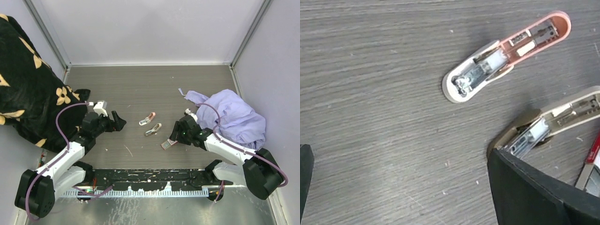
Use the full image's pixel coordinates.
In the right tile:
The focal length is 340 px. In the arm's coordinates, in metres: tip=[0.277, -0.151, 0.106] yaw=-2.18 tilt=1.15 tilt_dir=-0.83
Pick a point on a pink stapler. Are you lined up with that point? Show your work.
Pink stapler: pixel (506, 59)
Where the gripper would land, going straight down: (340, 165)
Gap right in the image ~ 0.133 m
Gap up in the image ~ 0.093 m
Image right, in the arm's axes = (cos(yaw), sin(yaw)) = (cos(-2.18), sin(-2.18)) = (-0.572, -0.820)
Image up, in the arm's axes = (-sin(yaw), cos(yaw)) = (0.820, -0.572)
Move = gap right * image right + gap up * image up = 0.133 * (-0.572, -0.820) + 0.093 * (0.820, -0.572) = (0.000, -0.162) m
Goal = tip + move = (0.277, -0.151) + (0.000, -0.162) = (0.277, -0.313) m
Length of the move = sqrt(0.000**2 + (-0.162)**2) = 0.162 m
Lined up (within 0.02 m)? 0.162 >= 0.02, so no
